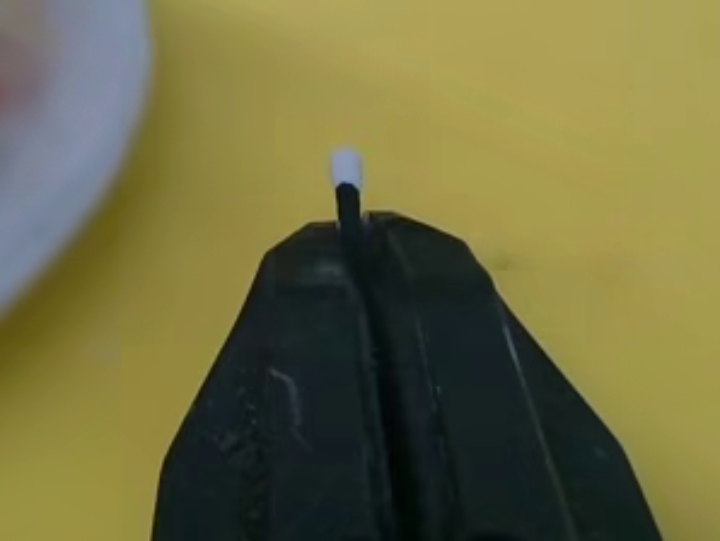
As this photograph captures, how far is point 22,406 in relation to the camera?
4.51 inches

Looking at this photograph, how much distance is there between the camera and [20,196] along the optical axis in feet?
0.36

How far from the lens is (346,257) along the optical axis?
0.286 feet

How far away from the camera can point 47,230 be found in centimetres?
11.0

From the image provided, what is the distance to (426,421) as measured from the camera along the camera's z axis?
0.07 metres

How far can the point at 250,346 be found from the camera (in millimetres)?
74

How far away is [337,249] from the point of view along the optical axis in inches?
3.52

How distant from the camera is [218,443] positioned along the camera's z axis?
0.07 metres

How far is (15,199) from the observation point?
0.360 feet

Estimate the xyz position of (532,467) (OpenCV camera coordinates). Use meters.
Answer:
(0.011, 0.013, 0.066)
